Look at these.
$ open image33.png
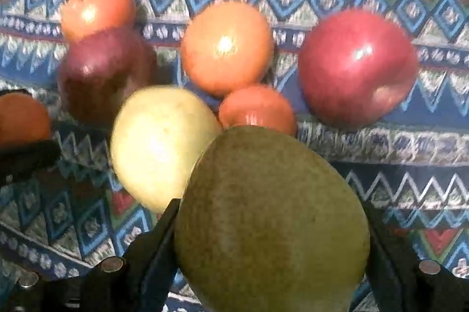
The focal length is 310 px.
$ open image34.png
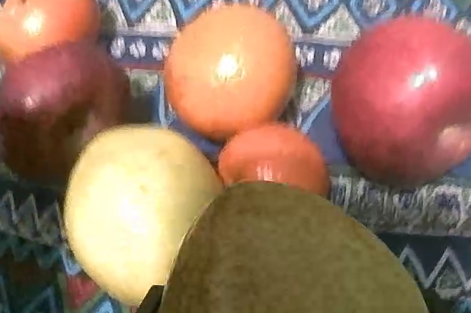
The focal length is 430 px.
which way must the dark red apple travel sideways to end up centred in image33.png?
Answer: left
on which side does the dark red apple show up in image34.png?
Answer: right
